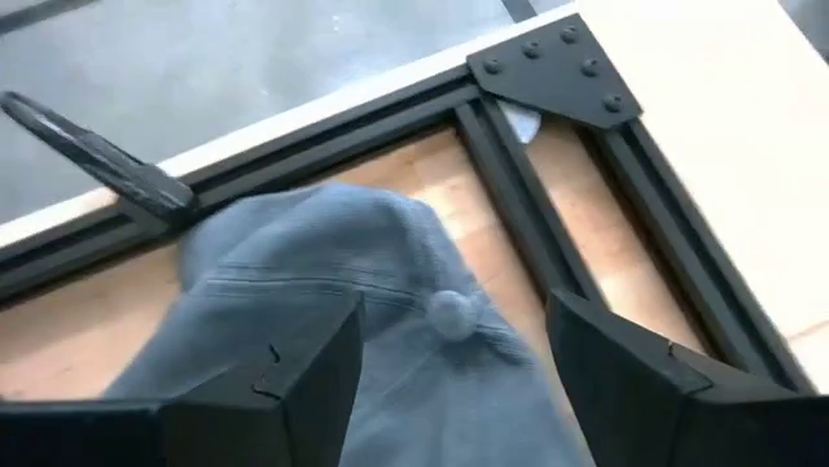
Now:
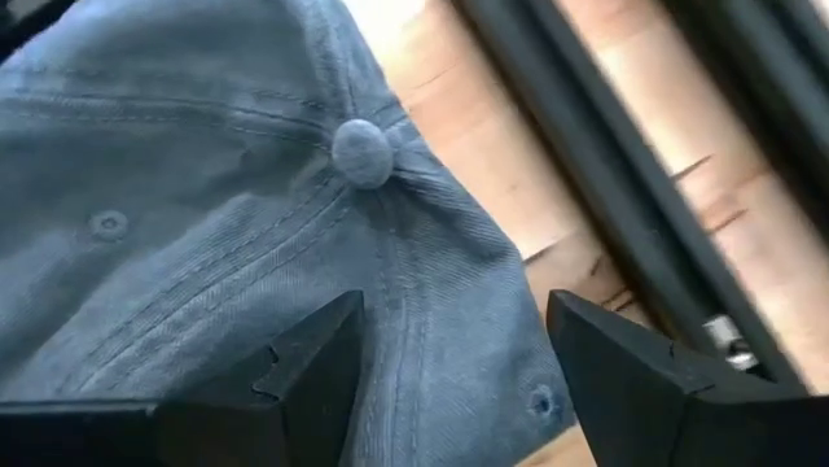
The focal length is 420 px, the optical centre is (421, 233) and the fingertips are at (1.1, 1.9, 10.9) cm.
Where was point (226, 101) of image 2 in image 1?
[355, 280]
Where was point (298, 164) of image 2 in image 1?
[400, 324]
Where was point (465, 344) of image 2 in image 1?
out of view
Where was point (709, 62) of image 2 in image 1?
[676, 296]
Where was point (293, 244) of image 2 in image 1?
[397, 388]
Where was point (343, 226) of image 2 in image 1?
[436, 372]
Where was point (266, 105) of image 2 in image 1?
[381, 282]
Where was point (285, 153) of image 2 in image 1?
[391, 316]
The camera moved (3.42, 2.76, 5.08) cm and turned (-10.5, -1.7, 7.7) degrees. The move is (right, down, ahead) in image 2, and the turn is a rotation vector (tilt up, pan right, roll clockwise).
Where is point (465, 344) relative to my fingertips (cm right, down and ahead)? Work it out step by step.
In image 1: out of view, so can't triangulate
Depth by eye ~ 10.2 cm
Right of the camera = (x - centre x) * depth / focal length = (465 - 421) * 10.2 / 420 = 1.1 cm
Down from the camera = (y - centre y) * depth / focal length = (344 - 233) * 10.2 / 420 = 2.7 cm
From the fingertips = (right, down, depth) - fingertips = (1.1, 2.7, 10.2) - (1.1, 1.9, 10.9) = (0.0, 0.8, -0.7) cm
Between the fingers? yes
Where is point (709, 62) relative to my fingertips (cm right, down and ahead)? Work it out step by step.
In image 1: (676, 296)
Lens distortion: small
With the camera's turn undone = (676, 296) rotated by (10.5, 1.7, -7.7) degrees = (694, 183)
Shift in y = 183 - 62 = 121 px
Pixels from centre = 183 - 233 = -50 px
Depth = (focal length * move down - pixels from centre * move ahead) / shift = (420 * 2.76 - (-50) * 5.08) / 121 = (1159.2 - (-254)) / 121 = 1413.2 / 121 = 11.7 cm
Right of the camera = (x - centre x) * depth / focal length = (709 - 421) * 11.7 / 420 = 8.0 cm
Down from the camera = (y - centre y) * depth / focal length = (62 - 233) * 11.7 / 420 = -4.8 cm
From the fingertips = (right, down, depth) - fingertips = (8.0, -4.8, 11.7) - (1.1, 1.9, 10.9) = (6.9, -6.7, 0.8) cm
Between the fingers? no
